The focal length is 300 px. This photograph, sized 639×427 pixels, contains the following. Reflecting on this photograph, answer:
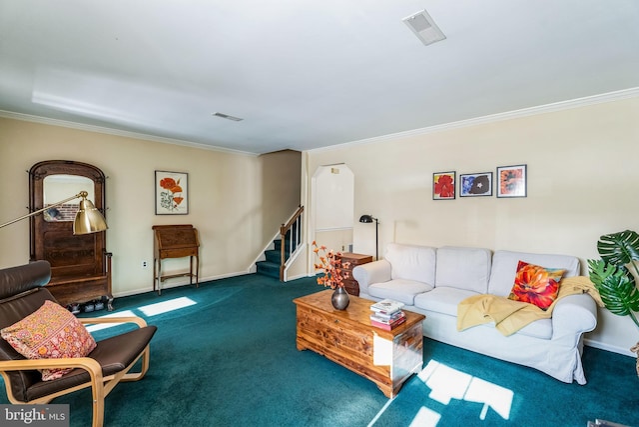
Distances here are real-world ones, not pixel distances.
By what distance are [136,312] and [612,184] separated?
575cm

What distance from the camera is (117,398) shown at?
7.20ft

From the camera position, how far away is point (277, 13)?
1763 millimetres

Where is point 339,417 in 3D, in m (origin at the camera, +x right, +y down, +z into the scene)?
(0.14, 1.38, 2.02)

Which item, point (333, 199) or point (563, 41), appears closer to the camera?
point (563, 41)

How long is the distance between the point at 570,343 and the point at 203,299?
173 inches

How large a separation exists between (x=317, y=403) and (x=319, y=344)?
0.61 meters

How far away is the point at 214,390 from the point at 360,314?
1.31m

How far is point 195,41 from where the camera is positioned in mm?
2049

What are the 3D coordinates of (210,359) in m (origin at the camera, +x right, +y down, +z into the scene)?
(-1.02, 1.36, 2.78)

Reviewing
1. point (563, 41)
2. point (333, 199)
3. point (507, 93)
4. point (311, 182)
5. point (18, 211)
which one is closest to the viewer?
point (563, 41)

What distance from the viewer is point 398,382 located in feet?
7.48

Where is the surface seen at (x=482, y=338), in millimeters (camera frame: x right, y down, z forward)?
(1560, 1192, 2842)

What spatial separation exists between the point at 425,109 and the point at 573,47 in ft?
4.73

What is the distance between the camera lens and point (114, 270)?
15.1ft

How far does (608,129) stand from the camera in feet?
9.86

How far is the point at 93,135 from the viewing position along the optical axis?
437 centimetres

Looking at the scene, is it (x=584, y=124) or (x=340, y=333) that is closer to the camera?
(x=340, y=333)

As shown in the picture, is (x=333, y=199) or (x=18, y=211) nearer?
(x=18, y=211)

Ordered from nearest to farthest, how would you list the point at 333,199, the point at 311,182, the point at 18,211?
the point at 18,211, the point at 311,182, the point at 333,199

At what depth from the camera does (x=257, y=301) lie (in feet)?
14.6

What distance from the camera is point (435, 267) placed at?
381 centimetres

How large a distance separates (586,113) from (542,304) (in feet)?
6.70
